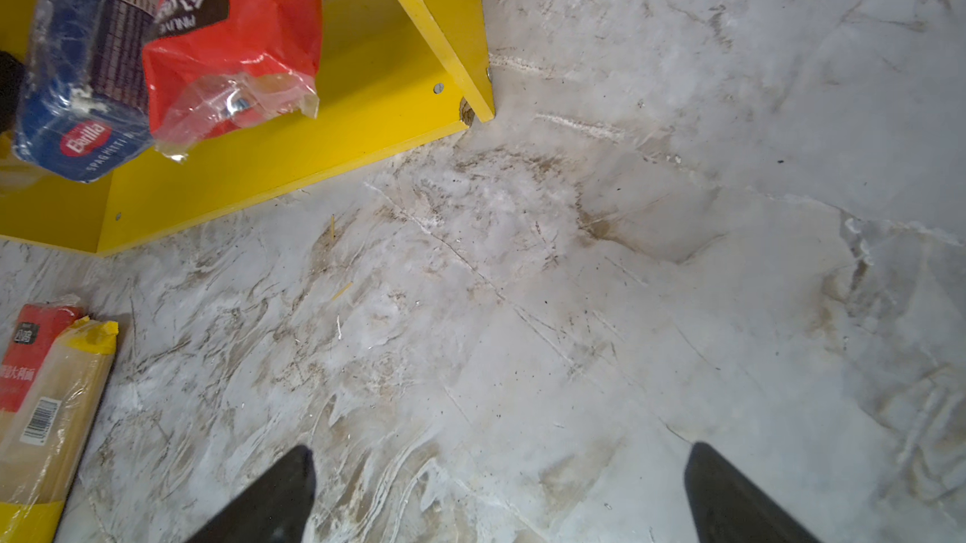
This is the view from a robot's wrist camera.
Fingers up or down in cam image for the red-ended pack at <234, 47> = up
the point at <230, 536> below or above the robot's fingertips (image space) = below
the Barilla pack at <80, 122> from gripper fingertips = 233 millimeters
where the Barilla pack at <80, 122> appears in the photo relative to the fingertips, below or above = above
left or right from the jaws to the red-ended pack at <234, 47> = left
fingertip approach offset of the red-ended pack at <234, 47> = 97 millimeters
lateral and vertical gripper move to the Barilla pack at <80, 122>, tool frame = left by 191 millimeters / up by 58 millimeters
